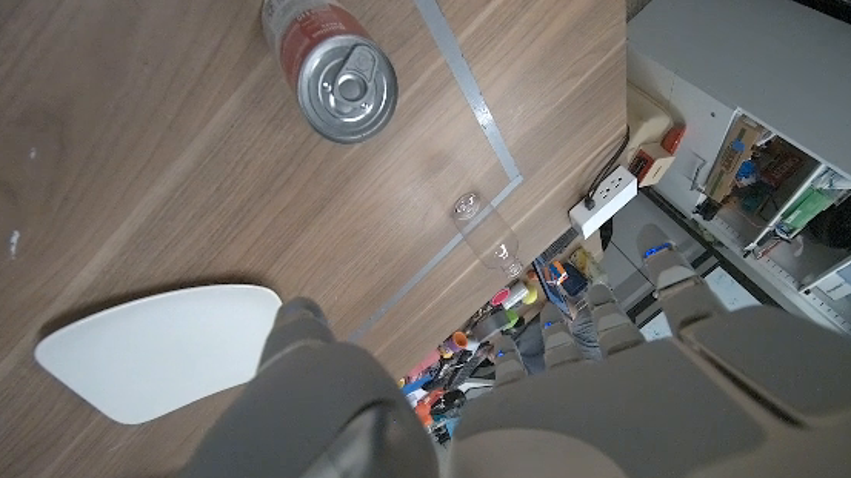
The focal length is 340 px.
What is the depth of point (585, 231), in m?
0.733
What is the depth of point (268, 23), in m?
0.245
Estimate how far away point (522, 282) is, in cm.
118.8
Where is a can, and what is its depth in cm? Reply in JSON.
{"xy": [339, 71], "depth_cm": 21.7}
